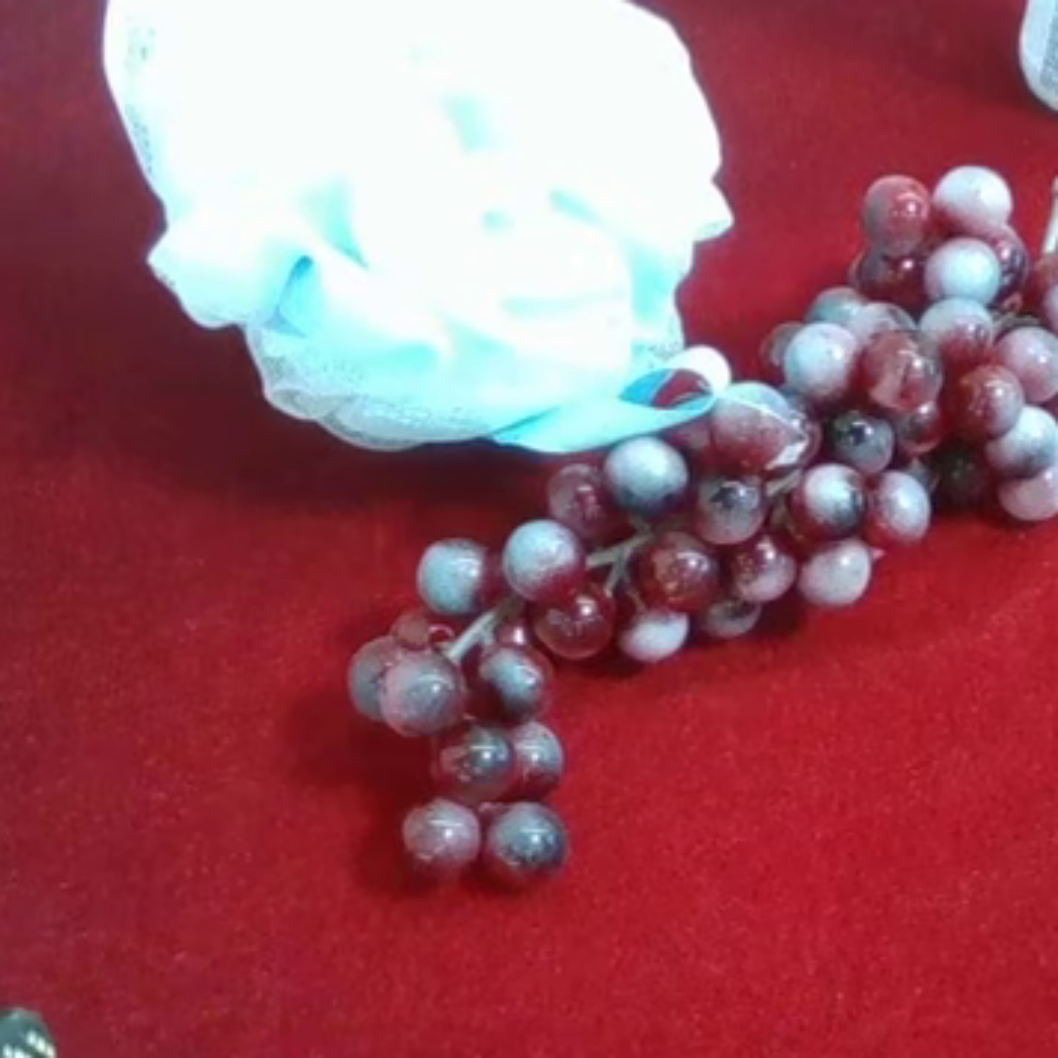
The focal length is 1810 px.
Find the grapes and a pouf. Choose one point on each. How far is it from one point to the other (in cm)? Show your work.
Grapes: pixel (786, 497), depth ≈ 41.4 cm
Pouf: pixel (414, 185), depth ≈ 40.8 cm
Gap across the image ≈ 10.8 cm
Depth gap = 41.4 − 40.8 = 0.6 cm
Straight-line distance = √(gap across the image² + depth gap²) = √(10.8² + 0.6²) = 10.8 cm
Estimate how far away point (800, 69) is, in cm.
56.6
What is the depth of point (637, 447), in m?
0.406
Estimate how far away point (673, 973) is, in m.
0.393
